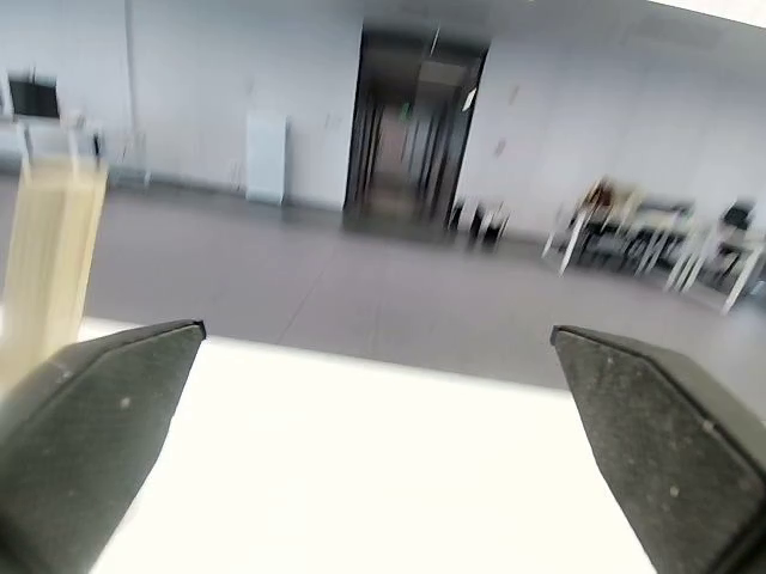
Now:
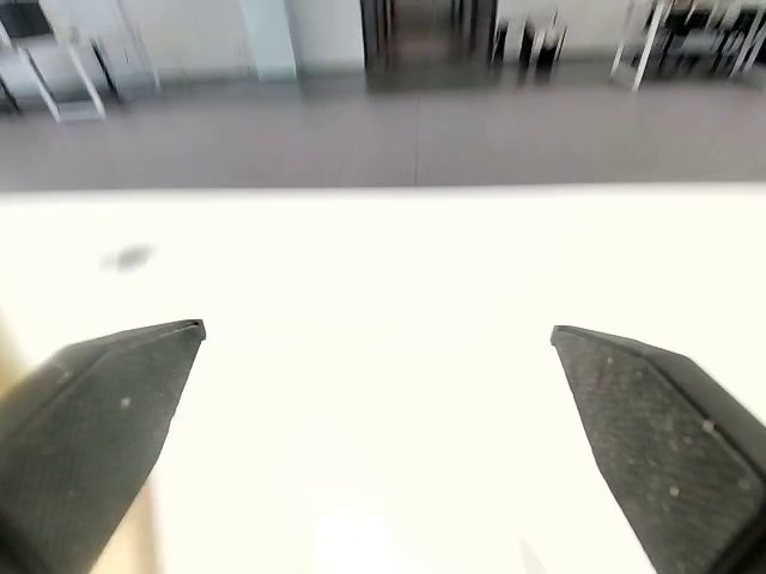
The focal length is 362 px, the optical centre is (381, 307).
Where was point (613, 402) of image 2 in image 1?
on the gripper
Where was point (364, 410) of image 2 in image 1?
out of view
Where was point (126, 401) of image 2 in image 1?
on the gripper
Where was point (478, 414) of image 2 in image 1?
out of view
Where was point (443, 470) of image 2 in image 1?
out of view
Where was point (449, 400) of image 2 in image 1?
out of view
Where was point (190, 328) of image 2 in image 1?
on the gripper
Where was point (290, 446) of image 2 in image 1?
out of view
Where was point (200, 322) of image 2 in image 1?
on the gripper
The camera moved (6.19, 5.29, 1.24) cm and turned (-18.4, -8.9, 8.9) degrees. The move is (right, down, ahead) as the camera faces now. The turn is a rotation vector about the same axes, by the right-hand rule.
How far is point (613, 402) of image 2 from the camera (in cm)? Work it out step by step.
Match in image 1: it moves with the camera, so can't triangulate
Depth ~ 7.4 cm
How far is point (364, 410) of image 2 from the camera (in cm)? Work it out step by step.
Match in image 1: out of view, so can't triangulate
Depth ~ 23.5 cm
